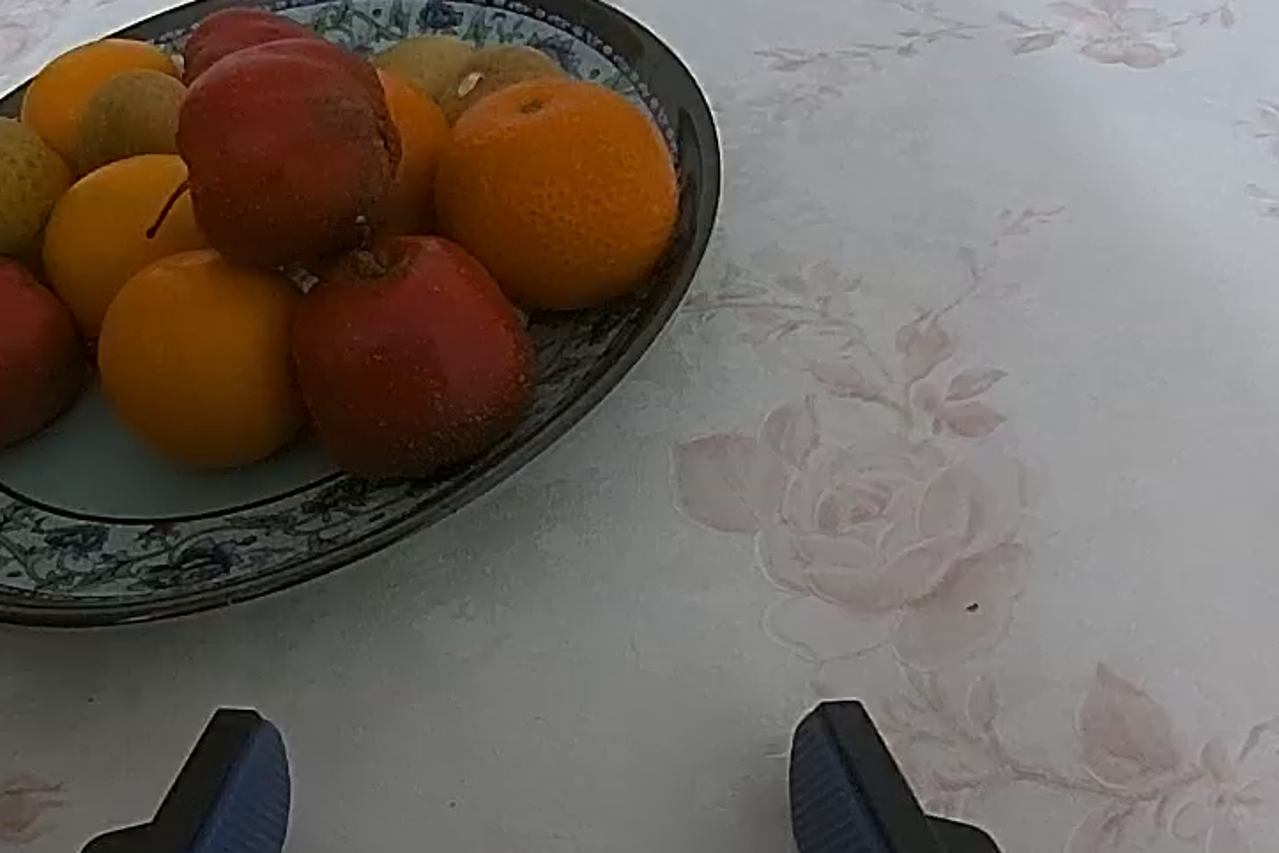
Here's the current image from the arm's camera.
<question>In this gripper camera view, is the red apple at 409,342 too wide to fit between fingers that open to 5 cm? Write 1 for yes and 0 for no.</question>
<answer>0</answer>
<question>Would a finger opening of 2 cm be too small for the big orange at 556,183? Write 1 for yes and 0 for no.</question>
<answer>1</answer>
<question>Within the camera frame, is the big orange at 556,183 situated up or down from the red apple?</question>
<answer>Up.</answer>
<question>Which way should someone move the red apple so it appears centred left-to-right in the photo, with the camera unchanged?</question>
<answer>Right.</answer>
